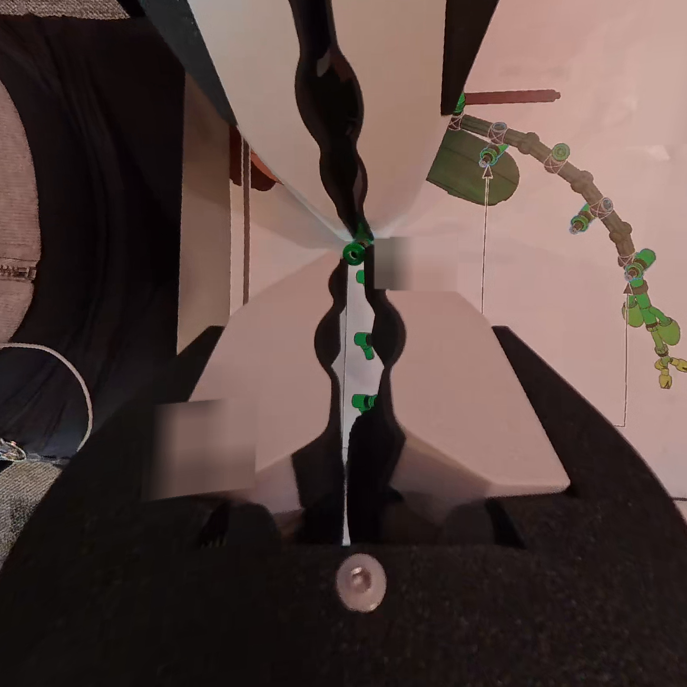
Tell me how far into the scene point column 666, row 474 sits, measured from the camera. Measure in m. 0.157 m
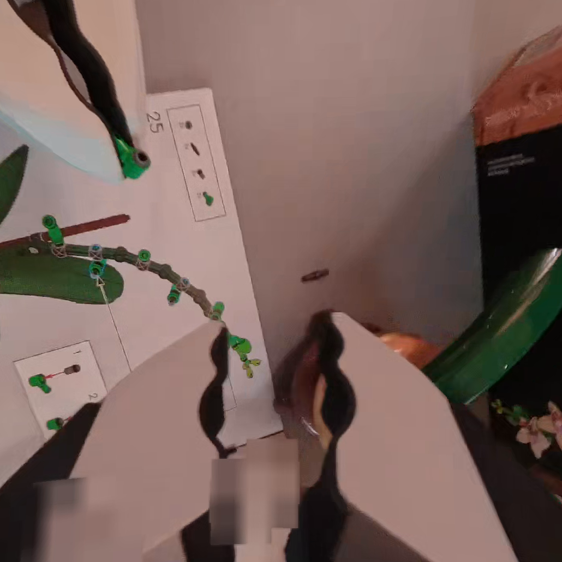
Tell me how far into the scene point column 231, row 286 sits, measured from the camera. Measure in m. 0.255 m
